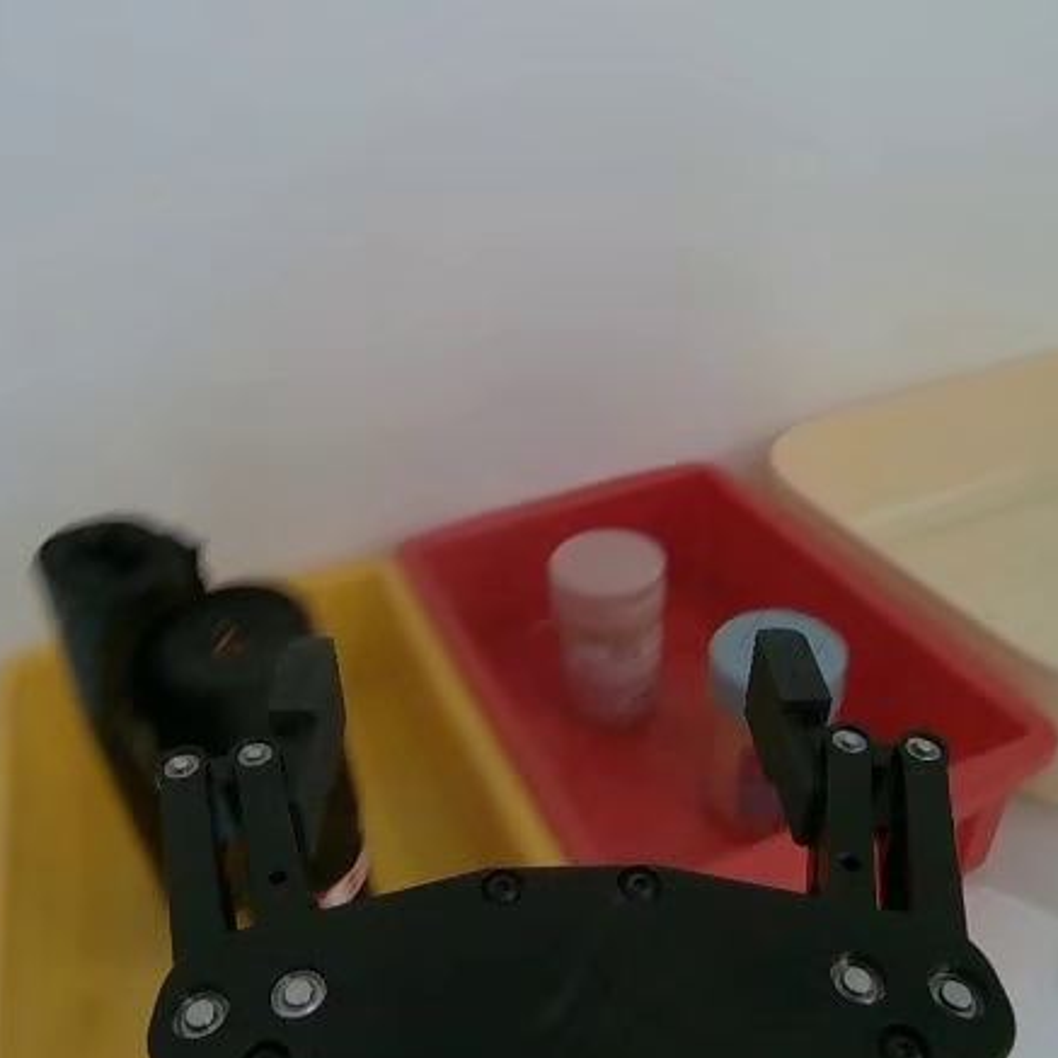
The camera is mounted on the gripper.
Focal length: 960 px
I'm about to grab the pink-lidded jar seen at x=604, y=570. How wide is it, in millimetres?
47 mm

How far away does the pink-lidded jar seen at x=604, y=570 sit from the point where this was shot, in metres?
0.438 m

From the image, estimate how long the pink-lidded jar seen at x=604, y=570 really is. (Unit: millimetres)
92 mm

